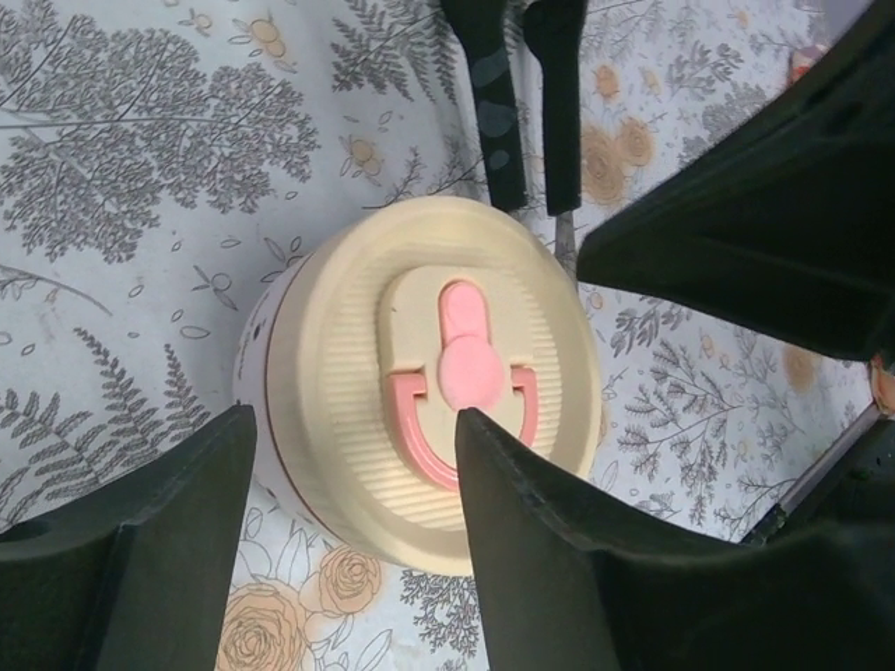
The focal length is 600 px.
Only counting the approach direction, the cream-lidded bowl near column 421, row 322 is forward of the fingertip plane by 3.7 cm.
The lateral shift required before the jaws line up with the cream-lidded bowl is 1.9 cm to the right.
